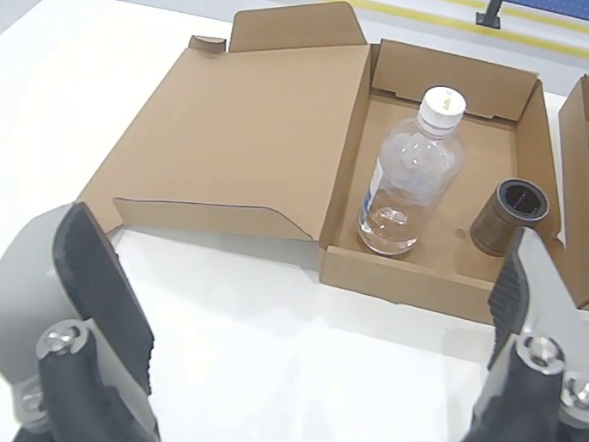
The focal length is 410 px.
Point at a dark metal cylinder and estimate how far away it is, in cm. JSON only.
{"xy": [518, 201], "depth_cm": 40.7}
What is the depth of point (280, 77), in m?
0.516
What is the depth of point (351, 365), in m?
0.359
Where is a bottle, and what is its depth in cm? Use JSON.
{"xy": [419, 163], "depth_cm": 31.6}
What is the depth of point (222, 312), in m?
0.380
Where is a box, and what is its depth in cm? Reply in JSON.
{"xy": [258, 135], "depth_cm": 45.2}
